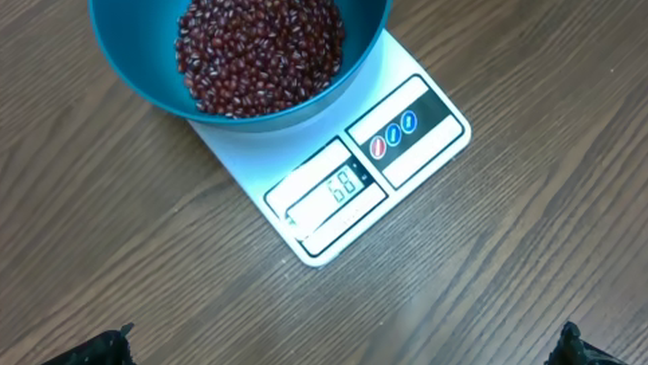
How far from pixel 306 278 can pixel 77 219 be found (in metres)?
0.17

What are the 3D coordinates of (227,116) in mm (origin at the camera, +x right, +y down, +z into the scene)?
(-61, -42, 284)

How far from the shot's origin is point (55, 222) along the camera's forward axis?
325 mm

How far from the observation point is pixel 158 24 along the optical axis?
296 millimetres

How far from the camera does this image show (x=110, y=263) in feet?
1.03

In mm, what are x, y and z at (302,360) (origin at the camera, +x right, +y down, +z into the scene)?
(-14, 121, 291)

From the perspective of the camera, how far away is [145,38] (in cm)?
28.4

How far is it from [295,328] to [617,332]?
221 millimetres

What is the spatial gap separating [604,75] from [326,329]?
0.925 feet

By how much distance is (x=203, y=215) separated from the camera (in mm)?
318

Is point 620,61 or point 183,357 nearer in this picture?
point 183,357

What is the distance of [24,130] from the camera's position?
1.128 feet

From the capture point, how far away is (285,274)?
0.30m

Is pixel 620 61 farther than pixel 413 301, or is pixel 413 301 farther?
pixel 620 61

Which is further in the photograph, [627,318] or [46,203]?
[46,203]

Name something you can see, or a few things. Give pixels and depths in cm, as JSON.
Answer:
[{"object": "bowl", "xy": [118, 40], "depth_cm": 25.5}, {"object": "scale", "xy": [425, 142], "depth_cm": 30.4}]

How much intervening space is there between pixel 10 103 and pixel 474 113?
0.36m

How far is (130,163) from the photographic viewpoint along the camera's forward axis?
332mm
